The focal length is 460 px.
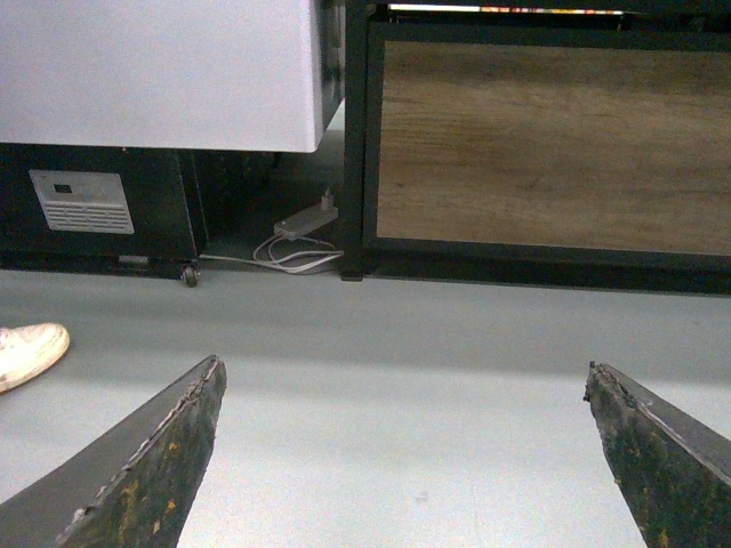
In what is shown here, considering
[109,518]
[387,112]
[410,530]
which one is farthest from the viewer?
[387,112]

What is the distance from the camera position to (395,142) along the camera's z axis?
868 mm

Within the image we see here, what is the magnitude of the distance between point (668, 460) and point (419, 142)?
84.2cm

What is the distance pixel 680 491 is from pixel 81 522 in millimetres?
89

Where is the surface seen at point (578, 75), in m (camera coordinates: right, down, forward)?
(0.380, -0.361, 0.803)

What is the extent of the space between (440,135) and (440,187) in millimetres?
103

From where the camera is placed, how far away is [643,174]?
884mm

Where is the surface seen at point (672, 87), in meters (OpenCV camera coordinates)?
(0.548, -0.341, 0.804)

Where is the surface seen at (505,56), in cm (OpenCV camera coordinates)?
(24.7, -39.0, 79.5)

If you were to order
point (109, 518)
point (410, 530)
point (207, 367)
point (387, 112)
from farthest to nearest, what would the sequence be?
point (387, 112) → point (410, 530) → point (207, 367) → point (109, 518)

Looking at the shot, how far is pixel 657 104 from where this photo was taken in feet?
2.688

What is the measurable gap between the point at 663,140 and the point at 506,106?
1.019 ft

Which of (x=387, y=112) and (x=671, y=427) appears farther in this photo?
(x=387, y=112)

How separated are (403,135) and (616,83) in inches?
15.23

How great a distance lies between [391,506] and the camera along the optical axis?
0.632 meters

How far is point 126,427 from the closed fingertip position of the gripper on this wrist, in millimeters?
55

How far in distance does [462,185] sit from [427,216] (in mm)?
93

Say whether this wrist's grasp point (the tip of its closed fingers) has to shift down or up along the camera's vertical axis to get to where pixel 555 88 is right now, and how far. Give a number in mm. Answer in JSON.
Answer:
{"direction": "up", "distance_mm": 364}

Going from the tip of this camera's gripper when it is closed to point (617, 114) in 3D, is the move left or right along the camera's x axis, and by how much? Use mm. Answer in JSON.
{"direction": "right", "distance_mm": 456}

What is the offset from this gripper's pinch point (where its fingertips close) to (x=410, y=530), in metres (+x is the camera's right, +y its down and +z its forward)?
(0.052, 0.314, 0.501)

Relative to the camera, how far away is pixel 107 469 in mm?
65

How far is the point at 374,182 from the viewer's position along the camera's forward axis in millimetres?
907

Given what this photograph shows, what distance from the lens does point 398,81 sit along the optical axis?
0.815 metres

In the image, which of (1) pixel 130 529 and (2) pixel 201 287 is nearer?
(1) pixel 130 529

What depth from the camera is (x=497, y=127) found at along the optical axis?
0.845m

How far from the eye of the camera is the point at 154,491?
7.3cm
